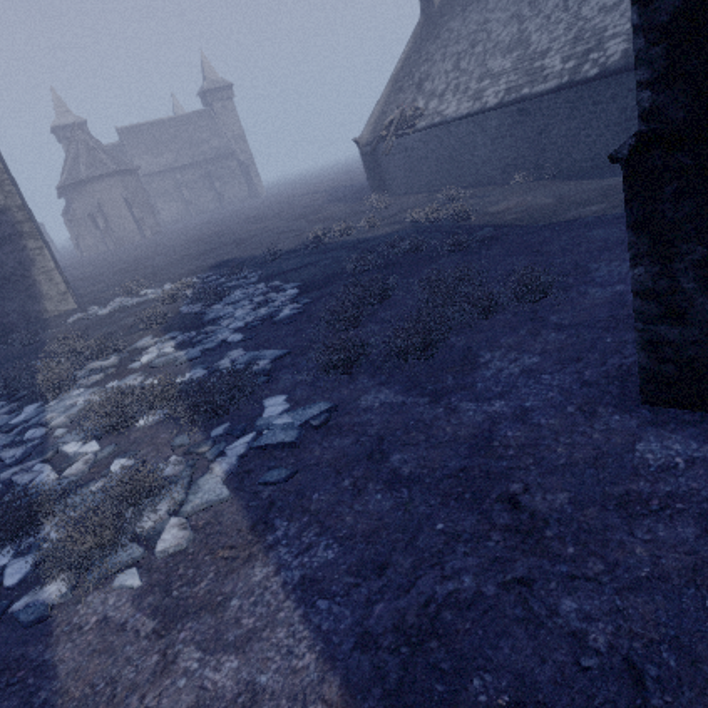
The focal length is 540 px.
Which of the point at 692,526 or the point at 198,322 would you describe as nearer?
the point at 692,526

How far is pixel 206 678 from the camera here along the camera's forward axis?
354 centimetres

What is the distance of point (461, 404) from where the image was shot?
18.7 ft

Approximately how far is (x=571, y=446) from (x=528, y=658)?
2004 millimetres

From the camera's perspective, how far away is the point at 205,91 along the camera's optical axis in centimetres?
7534

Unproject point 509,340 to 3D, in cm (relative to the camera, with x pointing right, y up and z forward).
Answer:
(205, 18, 682)

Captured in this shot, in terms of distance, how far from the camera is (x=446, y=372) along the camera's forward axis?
655 cm

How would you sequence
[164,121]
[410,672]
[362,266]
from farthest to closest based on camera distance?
[164,121]
[362,266]
[410,672]

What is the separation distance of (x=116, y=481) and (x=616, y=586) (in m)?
5.01

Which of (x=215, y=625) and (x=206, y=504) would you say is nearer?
(x=215, y=625)

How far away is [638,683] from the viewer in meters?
2.55

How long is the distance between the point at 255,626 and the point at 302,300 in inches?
356

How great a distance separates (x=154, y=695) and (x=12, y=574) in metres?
2.13

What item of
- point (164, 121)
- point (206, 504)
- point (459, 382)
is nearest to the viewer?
point (206, 504)

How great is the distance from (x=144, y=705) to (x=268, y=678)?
0.82 metres

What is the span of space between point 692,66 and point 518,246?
25.9 ft

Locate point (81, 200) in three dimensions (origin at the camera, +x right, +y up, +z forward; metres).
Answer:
(-27.85, 15.96, 58.67)

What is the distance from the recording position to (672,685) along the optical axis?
249cm

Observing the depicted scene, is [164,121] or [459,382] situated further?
[164,121]

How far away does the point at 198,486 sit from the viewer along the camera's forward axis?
5.71 meters

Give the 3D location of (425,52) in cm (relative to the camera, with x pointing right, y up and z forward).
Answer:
(376, 1542, 2706)

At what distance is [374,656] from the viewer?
10.6 ft

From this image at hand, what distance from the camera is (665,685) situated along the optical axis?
8.21 ft
